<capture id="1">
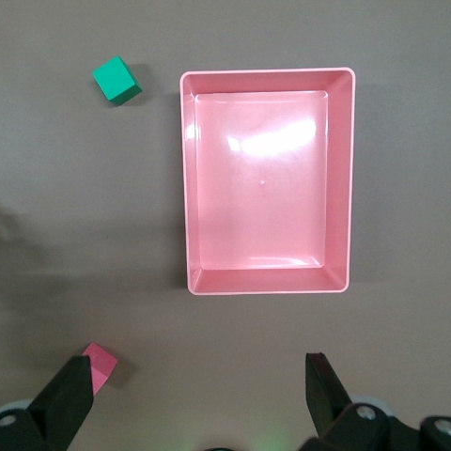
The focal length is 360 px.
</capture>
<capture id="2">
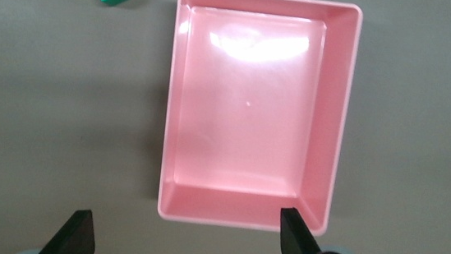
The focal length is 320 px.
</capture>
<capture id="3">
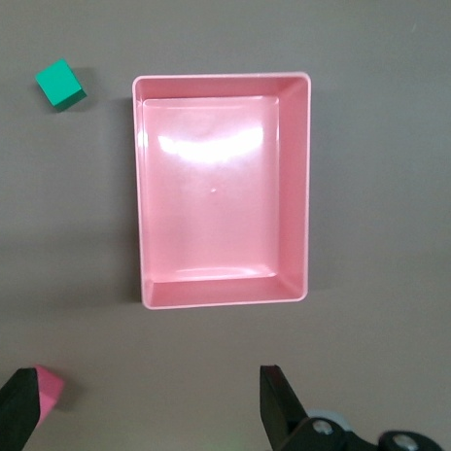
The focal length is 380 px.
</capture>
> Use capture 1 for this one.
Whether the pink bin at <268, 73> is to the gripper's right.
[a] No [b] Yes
b
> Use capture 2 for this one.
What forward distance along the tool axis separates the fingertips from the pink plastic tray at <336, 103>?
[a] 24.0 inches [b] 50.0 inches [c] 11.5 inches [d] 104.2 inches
c
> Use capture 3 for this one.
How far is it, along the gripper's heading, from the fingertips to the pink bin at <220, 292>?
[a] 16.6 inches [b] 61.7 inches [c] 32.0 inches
a
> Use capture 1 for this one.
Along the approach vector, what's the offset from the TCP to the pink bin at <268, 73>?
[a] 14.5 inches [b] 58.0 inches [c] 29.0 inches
a
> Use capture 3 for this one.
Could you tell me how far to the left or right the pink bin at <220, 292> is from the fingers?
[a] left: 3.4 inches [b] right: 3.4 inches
b
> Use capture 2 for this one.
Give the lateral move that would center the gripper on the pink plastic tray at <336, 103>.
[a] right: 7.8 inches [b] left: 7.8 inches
a
